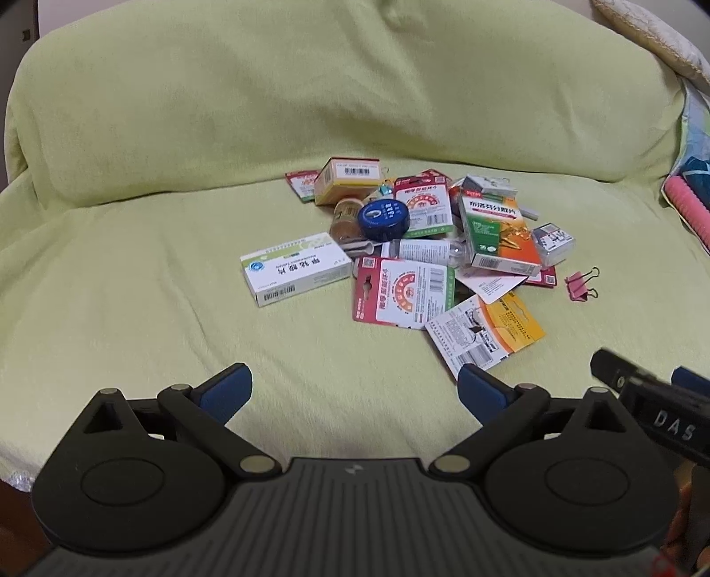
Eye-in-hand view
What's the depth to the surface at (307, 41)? Around 0.471m.
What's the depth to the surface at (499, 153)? Around 0.648m.
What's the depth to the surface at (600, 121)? Around 0.572m.
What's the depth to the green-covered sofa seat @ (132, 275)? Around 0.403m.
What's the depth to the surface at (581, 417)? Around 0.068m.
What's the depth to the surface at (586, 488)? Around 0.043m.
